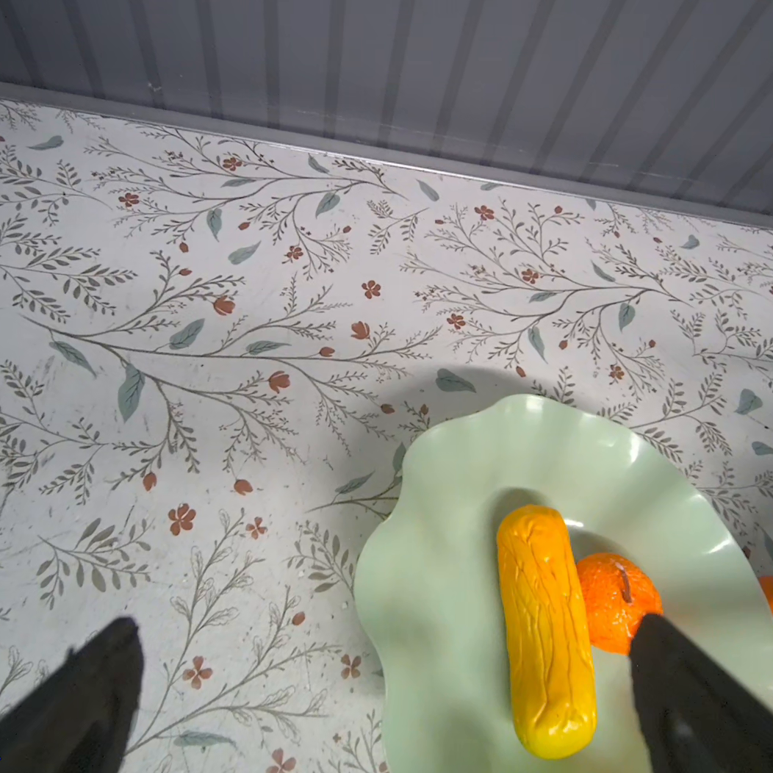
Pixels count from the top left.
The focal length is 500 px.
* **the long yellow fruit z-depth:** 0.280 m
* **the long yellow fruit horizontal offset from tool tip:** 0.092 m to the right
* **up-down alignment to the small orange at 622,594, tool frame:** 0.150 m down
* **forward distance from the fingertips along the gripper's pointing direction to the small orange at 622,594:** 0.133 m
